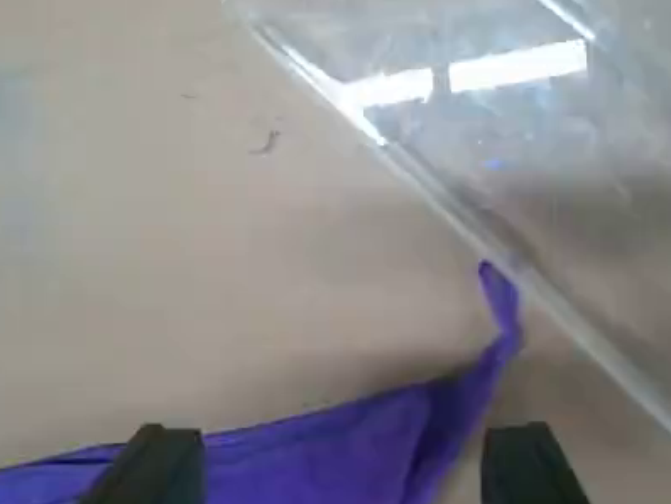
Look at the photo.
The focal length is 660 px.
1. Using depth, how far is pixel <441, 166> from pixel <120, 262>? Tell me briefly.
~14.0 cm
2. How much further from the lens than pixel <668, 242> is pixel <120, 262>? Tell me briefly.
Depth difference is 6.2 cm.
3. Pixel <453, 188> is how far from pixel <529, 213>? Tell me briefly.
roughly 2.9 cm
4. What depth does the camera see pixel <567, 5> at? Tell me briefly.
Looks like 21.5 cm.
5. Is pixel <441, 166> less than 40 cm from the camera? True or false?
true
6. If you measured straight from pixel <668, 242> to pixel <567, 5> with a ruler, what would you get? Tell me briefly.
It's about 8.9 cm.
